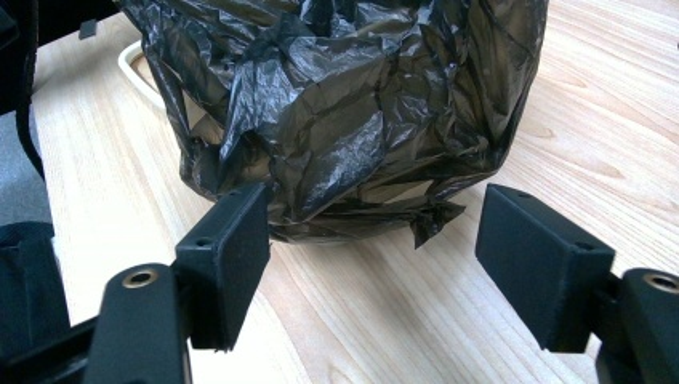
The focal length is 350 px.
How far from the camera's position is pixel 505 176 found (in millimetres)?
245

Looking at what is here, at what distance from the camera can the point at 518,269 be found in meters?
0.09

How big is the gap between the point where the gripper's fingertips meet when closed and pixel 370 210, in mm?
57

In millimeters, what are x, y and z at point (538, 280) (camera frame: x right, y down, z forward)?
(45, 20, 78)

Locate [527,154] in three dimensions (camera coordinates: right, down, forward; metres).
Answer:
(0.137, -0.027, 0.252)

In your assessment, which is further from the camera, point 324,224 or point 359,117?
point 324,224

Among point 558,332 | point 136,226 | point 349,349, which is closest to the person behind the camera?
point 558,332

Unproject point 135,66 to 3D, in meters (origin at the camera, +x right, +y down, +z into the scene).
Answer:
(-0.236, -0.145, 0.401)

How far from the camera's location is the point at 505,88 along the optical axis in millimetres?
143

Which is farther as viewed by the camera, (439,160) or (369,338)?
(369,338)

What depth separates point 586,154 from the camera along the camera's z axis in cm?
24.4

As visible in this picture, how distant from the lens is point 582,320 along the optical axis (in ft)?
0.24

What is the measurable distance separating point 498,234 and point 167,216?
249mm

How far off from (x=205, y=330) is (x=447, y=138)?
0.343 feet

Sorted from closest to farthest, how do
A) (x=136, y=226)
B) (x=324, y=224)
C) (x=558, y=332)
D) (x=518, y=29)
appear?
1. (x=558, y=332)
2. (x=518, y=29)
3. (x=324, y=224)
4. (x=136, y=226)

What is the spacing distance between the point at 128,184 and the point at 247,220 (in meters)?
0.26

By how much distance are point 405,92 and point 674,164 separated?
23.6 cm

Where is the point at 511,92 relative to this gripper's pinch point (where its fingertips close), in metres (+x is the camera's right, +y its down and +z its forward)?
(0.063, -0.048, 0.032)

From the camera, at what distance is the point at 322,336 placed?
0.20 meters

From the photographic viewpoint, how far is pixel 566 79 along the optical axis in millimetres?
288

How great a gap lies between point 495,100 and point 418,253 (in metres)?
0.11

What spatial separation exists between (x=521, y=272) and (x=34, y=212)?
146.4 cm

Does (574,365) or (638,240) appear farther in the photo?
(638,240)

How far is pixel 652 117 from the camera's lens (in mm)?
253

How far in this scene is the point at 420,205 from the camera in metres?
0.17

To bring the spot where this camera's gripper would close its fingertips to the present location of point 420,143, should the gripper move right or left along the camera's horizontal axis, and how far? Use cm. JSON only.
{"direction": "right", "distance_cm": 2.0}

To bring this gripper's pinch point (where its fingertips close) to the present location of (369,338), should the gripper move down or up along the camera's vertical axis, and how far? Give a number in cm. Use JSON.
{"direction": "down", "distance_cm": 7.7}
